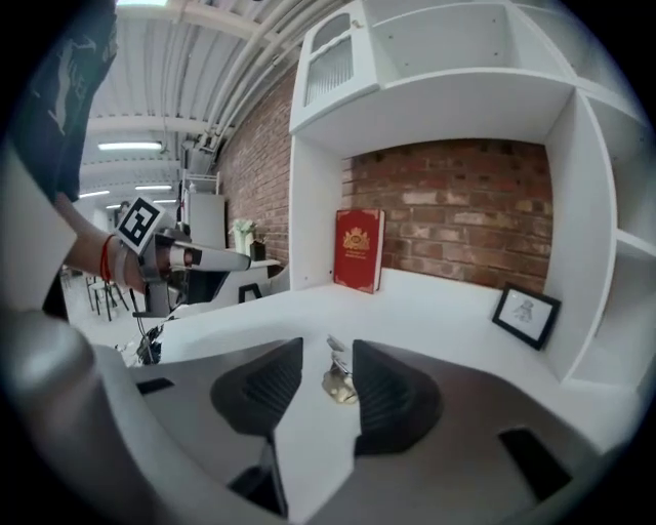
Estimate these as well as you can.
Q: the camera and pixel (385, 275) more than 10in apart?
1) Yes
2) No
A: 1
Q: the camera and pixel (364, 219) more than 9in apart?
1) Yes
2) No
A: 1
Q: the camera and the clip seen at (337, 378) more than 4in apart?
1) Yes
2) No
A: 1
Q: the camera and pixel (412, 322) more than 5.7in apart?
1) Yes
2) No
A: 1
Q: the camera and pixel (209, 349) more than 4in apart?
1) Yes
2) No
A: 1
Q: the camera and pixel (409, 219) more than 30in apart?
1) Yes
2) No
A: 2
